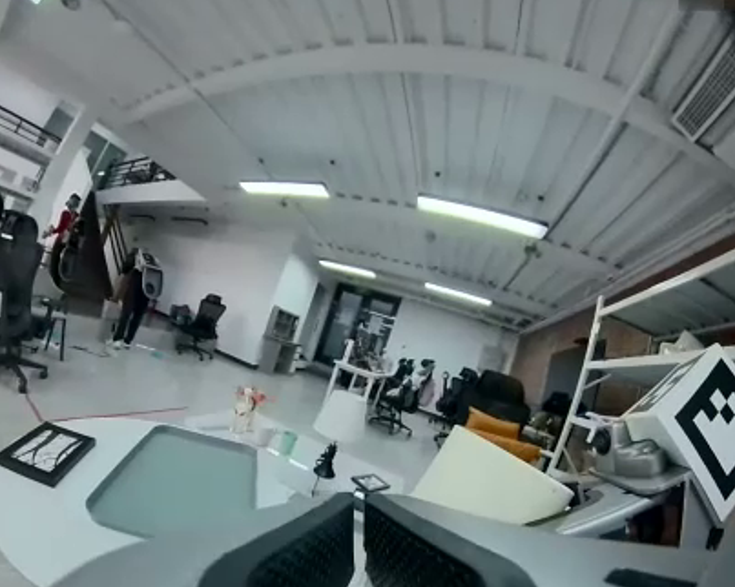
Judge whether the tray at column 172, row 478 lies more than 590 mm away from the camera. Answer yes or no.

no

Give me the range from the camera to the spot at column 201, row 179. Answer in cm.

about 396.7 cm

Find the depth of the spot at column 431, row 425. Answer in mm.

about 4601 mm

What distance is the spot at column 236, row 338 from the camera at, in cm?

about 474.4 cm

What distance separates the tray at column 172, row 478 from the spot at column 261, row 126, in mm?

about 3234 mm

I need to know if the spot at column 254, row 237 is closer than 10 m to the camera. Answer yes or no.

yes

